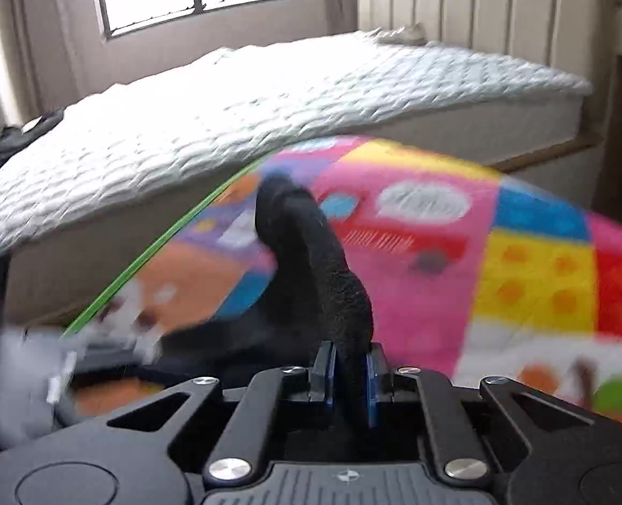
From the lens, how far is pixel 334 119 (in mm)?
691

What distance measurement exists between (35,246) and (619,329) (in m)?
0.752

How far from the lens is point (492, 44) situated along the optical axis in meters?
1.147

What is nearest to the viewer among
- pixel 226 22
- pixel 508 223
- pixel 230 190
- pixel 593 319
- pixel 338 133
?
pixel 593 319

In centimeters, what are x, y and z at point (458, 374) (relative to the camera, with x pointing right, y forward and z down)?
(9.3, 23.7, 7.8)

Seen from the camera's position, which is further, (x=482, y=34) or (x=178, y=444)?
(x=482, y=34)

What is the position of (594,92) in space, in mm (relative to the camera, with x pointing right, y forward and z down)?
(788, 866, -464)

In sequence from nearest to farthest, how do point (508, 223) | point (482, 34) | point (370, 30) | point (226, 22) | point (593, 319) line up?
point (593, 319), point (508, 223), point (482, 34), point (370, 30), point (226, 22)

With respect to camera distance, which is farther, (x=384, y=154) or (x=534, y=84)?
(x=534, y=84)

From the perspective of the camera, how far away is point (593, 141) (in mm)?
961

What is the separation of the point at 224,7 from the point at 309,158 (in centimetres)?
239.0

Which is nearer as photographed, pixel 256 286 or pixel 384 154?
pixel 256 286

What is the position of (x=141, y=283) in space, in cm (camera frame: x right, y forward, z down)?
(-15.6, 34.6, 2.8)

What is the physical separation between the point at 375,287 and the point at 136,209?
1.446 ft

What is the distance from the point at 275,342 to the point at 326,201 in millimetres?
202

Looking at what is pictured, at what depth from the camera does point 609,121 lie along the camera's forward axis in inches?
36.85

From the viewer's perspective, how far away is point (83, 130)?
3.267ft

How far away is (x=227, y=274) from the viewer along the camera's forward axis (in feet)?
1.134

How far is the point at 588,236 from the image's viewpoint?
291mm

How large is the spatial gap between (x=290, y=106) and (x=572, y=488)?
82.8cm

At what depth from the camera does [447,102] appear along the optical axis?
73.1 cm

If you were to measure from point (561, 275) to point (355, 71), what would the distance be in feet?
3.002

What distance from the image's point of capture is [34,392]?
14.4 centimetres
